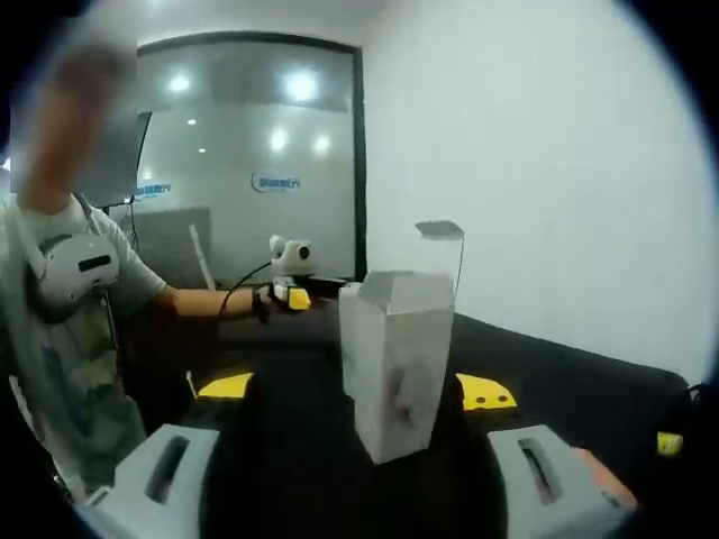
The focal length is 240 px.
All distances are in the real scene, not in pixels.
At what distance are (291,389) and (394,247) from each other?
0.783 meters

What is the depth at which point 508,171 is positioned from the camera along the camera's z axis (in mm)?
507

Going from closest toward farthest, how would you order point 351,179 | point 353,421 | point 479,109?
point 353,421, point 479,109, point 351,179

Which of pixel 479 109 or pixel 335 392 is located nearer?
pixel 335 392

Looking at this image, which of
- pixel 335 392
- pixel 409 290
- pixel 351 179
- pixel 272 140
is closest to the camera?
pixel 409 290

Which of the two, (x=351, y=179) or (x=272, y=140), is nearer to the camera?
(x=272, y=140)

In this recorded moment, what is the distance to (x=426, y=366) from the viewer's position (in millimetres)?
185

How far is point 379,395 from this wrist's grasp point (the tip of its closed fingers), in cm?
7.1

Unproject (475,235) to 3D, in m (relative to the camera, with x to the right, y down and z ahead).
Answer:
(0.350, -0.099, 0.637)

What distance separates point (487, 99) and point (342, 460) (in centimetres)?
88.3

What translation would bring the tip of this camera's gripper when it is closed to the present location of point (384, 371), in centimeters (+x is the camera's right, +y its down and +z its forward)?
(1.0, 2.5, 4.5)

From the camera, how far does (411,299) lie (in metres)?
0.178

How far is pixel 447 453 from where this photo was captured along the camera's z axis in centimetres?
19.1

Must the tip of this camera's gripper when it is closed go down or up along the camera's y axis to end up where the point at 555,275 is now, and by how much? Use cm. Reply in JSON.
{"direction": "up", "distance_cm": 3.9}

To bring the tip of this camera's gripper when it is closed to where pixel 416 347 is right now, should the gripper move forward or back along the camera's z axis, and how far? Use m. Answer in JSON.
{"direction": "forward", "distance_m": 0.051}

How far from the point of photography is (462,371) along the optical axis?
36.9 cm

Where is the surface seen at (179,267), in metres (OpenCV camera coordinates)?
(-0.830, -0.004, 0.878)

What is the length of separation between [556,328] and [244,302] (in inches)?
28.17

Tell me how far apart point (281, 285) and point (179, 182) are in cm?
95.9

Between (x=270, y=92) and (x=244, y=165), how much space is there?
447 millimetres

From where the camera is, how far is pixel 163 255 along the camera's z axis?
0.832m

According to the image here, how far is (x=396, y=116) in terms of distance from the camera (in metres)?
0.897

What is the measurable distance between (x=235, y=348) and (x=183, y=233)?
0.748 metres

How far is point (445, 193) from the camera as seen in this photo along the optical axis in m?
0.728

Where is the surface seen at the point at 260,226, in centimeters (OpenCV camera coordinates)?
(-45.4, -19.8, 102.9)

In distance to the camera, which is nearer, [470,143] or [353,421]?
[353,421]

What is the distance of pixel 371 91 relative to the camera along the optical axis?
104.4 centimetres
